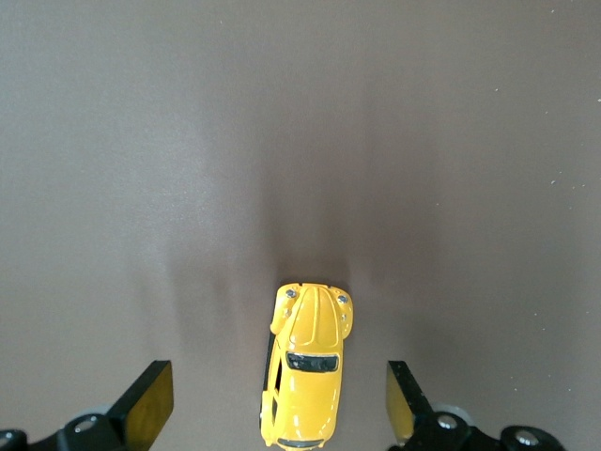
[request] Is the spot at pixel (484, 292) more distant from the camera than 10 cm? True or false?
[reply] True
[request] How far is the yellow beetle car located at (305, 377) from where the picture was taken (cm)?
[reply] 19.8 cm
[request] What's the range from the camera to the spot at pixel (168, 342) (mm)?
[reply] 218 mm
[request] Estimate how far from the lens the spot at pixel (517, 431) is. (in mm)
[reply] 98 mm
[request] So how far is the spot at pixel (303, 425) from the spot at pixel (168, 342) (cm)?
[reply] 9.3 cm
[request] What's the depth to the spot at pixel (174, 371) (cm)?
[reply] 22.1 cm
